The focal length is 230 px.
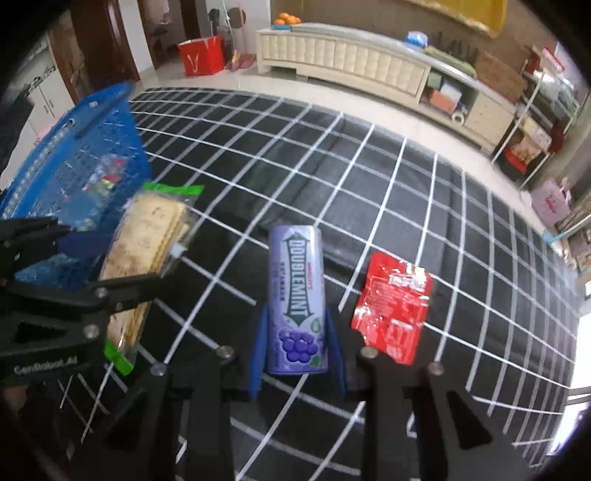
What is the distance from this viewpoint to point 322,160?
24.7 cm

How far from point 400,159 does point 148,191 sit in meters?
0.284

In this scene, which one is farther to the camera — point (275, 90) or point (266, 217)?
point (275, 90)

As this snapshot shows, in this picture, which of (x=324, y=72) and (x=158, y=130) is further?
(x=324, y=72)

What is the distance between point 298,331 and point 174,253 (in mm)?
144

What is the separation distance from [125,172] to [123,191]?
22 millimetres

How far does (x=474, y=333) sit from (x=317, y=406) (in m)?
0.164

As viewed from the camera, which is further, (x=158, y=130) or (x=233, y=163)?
(x=158, y=130)

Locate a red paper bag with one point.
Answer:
[201, 55]

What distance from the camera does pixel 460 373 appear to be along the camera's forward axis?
145 mm

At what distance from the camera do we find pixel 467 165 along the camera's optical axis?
0.903m

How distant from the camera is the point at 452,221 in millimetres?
215

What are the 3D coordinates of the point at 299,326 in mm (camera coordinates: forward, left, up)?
(102, -1, -35)

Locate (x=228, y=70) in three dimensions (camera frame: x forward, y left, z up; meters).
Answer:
(1.379, 0.571, 1.518)

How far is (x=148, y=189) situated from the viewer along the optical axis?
0.147 metres

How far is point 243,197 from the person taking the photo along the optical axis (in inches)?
8.72

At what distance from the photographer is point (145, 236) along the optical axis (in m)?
0.126

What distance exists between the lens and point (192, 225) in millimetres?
206
